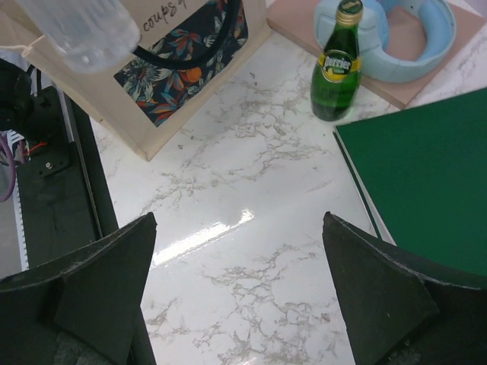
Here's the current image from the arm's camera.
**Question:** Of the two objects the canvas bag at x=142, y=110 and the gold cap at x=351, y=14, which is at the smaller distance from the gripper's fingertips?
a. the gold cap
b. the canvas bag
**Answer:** a

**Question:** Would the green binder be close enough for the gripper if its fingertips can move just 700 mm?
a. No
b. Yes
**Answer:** b

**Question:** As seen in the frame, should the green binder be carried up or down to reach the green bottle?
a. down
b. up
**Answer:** b

